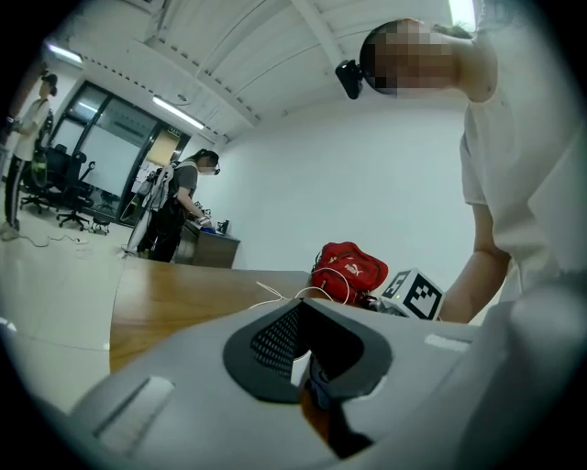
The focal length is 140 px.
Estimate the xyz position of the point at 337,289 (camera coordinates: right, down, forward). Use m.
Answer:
(0.188, 0.264, 0.607)

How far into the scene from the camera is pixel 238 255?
152.2cm

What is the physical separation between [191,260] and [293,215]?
3.712ft

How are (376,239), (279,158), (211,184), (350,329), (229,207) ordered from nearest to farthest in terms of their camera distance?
1. (350,329)
2. (376,239)
3. (279,158)
4. (229,207)
5. (211,184)

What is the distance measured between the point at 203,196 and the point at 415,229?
350.7 cm

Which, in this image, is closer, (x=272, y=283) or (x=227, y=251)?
(x=272, y=283)

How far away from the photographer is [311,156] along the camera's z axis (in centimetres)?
132.4

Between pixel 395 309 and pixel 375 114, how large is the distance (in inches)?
68.49

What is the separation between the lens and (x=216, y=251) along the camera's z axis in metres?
1.342

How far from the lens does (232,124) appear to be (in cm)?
245.0

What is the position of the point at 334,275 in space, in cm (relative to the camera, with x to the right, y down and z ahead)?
(18.1, 20.6, 63.8)

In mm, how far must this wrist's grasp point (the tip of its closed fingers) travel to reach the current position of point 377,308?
149

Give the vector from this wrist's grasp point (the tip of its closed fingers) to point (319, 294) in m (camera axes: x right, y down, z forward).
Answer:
(0.094, 0.219, 0.474)

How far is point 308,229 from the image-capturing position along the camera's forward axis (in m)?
1.140

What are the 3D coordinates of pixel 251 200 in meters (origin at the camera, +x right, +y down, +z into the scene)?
(-0.557, -0.406, 1.638)

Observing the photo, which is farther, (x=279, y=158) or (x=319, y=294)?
(x=279, y=158)

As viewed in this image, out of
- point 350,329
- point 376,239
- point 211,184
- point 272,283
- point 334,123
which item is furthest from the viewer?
point 211,184

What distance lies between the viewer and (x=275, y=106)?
6.017 feet

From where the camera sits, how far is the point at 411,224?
29.77 inches

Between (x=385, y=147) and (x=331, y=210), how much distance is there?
737 millimetres

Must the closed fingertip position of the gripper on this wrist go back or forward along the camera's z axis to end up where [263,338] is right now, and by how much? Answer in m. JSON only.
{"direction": "back", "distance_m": 0.047}

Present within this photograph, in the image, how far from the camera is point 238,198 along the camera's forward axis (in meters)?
1.810

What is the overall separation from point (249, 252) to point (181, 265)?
3.577ft

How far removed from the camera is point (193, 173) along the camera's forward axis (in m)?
0.976

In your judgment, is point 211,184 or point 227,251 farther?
point 211,184

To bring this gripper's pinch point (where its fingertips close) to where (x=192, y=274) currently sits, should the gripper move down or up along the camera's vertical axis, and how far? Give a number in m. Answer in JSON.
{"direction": "down", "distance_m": 0.073}

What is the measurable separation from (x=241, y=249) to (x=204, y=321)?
140.1 centimetres
